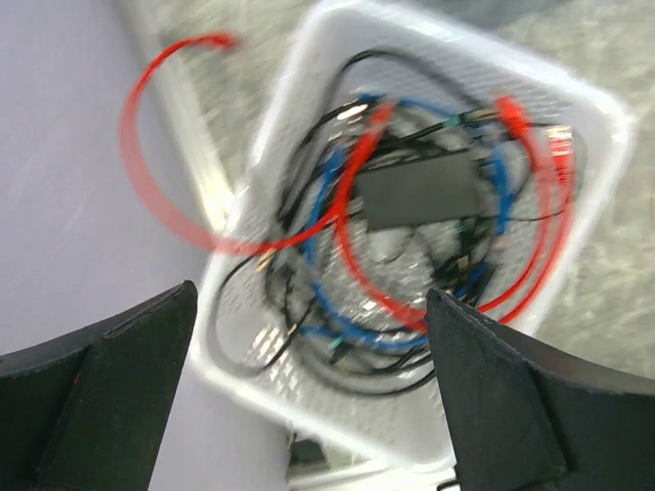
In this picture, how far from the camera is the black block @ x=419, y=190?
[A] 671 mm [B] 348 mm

B

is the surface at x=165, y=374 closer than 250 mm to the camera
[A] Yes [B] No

A

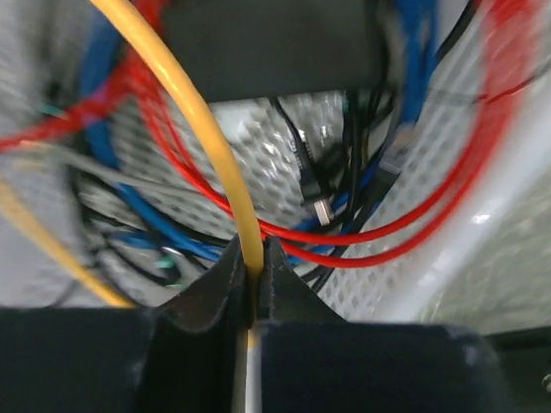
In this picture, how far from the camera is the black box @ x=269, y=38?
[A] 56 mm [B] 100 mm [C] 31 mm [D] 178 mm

D

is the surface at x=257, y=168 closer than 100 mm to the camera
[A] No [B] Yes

A

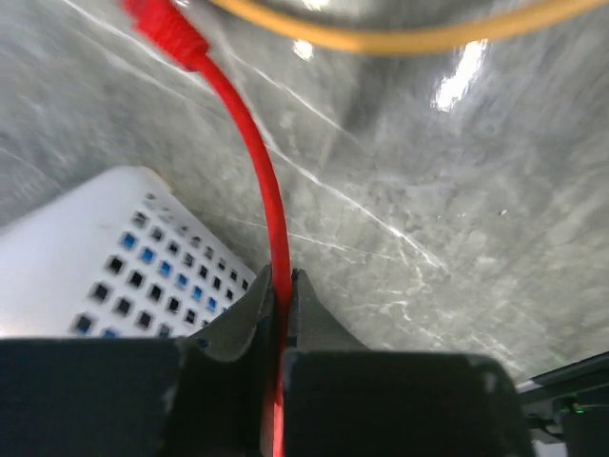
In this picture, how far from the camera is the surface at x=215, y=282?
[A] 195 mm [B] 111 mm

A

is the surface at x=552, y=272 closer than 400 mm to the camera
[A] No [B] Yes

B

